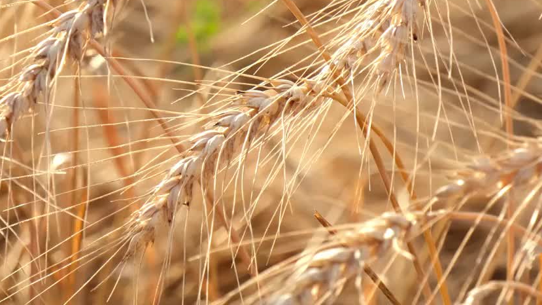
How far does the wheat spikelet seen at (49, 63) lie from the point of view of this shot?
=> 10.6 inches
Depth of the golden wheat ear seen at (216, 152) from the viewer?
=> 10.7 inches
